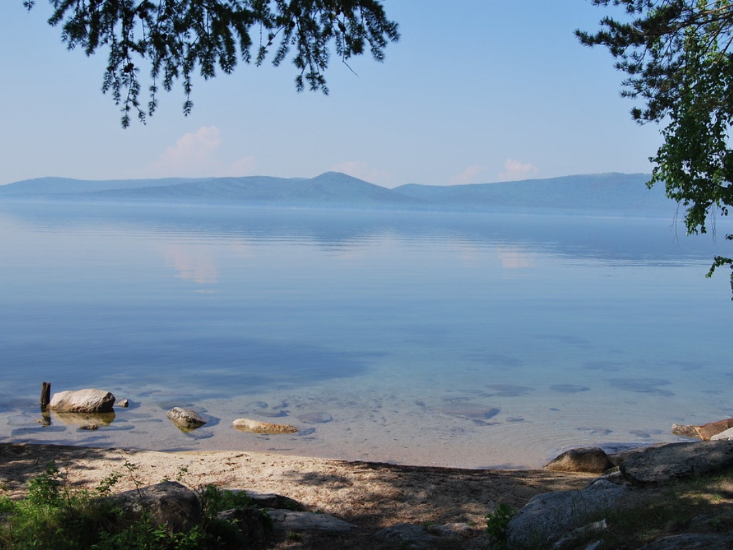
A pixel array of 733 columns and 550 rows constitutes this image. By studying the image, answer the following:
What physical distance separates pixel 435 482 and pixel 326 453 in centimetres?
378

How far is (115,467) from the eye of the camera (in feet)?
35.9

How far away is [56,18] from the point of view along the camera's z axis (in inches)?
337

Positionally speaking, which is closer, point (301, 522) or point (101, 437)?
point (301, 522)

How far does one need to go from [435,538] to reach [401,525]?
549 millimetres

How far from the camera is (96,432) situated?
14599mm

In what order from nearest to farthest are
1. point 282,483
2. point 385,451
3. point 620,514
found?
point 620,514 < point 282,483 < point 385,451

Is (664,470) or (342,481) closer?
(664,470)

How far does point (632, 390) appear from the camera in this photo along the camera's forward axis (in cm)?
1964

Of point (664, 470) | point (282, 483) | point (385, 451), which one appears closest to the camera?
point (664, 470)

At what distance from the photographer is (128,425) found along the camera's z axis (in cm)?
1505

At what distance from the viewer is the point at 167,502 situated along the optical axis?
21.9 ft

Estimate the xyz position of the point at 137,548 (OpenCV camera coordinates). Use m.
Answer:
(-1.91, 2.28, 6.20)

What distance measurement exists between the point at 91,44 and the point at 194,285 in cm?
2907

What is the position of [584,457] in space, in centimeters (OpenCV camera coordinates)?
(360, 301, 1230)

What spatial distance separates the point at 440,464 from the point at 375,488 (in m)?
3.67

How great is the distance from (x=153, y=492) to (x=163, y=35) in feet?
17.9

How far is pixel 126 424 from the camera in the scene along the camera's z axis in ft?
49.5

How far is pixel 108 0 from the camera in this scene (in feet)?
28.7

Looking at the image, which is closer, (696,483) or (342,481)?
(696,483)

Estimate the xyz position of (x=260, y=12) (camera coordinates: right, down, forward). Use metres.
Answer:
(-1.29, -3.21, 9.10)

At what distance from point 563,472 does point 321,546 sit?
6.01 m

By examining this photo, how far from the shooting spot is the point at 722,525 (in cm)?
597
